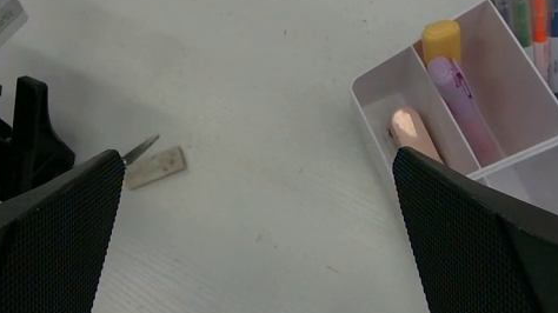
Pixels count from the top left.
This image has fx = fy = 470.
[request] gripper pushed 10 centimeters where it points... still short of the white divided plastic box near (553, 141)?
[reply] Nope
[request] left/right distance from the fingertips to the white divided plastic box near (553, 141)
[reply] 16.5 centimeters to the right, roughly.
